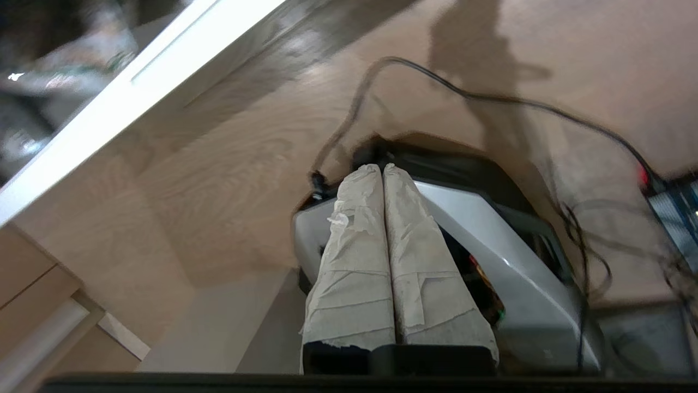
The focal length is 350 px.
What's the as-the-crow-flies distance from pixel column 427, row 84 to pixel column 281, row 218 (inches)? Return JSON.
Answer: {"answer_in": 24.0}
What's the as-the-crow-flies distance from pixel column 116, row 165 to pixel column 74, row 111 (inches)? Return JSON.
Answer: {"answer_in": 31.1}
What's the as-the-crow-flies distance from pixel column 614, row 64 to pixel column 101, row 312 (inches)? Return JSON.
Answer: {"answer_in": 97.0}
